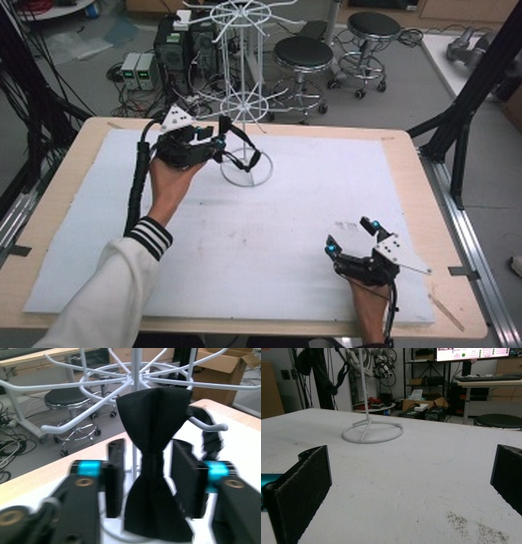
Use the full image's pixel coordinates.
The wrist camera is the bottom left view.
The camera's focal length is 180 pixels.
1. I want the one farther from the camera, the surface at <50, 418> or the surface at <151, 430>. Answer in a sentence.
Between the surface at <50, 418> and the surface at <151, 430>, the more distant from the lens is the surface at <50, 418>.
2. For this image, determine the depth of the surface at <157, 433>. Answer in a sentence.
From the viewpoint of this photo, the surface at <157, 433> is 95 millimeters away.
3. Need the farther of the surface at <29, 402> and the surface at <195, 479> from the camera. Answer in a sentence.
When the surface at <29, 402> and the surface at <195, 479> are compared by camera distance, the farther is the surface at <29, 402>.
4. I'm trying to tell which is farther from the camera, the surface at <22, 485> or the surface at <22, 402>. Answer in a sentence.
Between the surface at <22, 402> and the surface at <22, 485>, the one that lies farther from the camera is the surface at <22, 402>.
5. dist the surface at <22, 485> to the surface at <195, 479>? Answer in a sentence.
The surface at <195, 479> lies at a distance from the surface at <22, 485> of about 357 millimeters.
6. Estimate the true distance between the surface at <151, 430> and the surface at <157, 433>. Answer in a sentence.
The vector from the surface at <151, 430> to the surface at <157, 433> has a length of 4 millimeters.
